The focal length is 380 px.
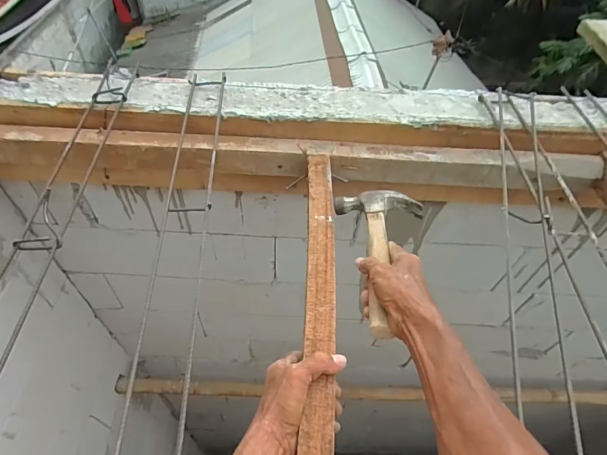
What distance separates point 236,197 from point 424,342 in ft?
1.772

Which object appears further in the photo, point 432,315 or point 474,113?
point 474,113

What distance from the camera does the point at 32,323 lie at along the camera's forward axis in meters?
0.896

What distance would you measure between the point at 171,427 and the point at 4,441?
55.02 inches

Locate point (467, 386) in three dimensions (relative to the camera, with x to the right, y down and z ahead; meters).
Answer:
(0.138, 0.134, 0.328)

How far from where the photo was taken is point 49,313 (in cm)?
96.7

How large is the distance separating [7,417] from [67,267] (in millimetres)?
387

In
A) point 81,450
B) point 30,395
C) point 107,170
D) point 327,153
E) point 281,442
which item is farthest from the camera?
point 81,450

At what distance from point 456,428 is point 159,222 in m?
0.750

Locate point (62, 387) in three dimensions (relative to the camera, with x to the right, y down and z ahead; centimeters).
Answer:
(-69.0, 45.7, 104.3)

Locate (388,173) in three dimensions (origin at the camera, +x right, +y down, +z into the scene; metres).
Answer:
(0.150, -0.096, 0.681)

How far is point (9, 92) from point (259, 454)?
29.18 inches

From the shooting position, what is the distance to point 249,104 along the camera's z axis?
66.9cm

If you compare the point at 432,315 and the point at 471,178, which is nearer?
the point at 432,315

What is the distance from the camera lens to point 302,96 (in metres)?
0.698

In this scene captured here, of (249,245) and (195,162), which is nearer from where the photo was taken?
(195,162)

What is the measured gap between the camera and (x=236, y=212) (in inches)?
33.40

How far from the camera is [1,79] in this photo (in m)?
0.698

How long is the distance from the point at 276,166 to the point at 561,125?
0.494 m

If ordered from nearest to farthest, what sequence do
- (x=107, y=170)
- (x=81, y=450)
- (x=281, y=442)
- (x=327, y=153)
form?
(x=281, y=442) → (x=327, y=153) → (x=107, y=170) → (x=81, y=450)

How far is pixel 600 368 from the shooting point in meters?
1.665

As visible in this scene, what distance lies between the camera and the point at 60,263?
3.328ft

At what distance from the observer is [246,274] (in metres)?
1.046
